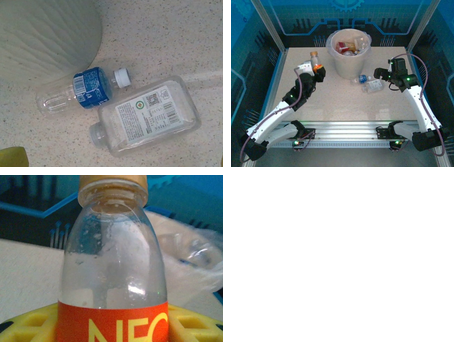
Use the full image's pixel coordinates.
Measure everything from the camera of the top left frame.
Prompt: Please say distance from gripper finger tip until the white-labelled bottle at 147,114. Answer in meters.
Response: 0.196 m

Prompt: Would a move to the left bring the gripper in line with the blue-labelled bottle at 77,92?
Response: yes

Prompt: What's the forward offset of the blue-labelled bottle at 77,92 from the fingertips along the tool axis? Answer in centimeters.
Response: 20.4 cm

